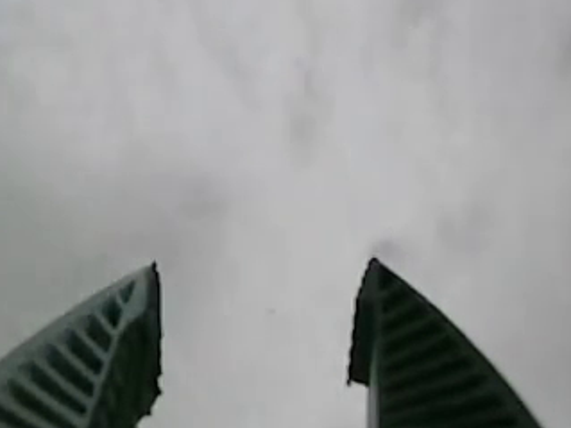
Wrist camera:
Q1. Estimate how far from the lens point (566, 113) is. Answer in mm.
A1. about 194 millimetres

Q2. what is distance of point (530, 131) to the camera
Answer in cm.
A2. about 19.4 centimetres

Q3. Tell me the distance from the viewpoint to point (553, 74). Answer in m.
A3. about 0.196 metres

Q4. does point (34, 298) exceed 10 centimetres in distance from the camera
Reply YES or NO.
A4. YES

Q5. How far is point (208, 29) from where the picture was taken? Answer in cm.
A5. about 21.0 centimetres

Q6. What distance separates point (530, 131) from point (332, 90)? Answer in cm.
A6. about 4.7 centimetres

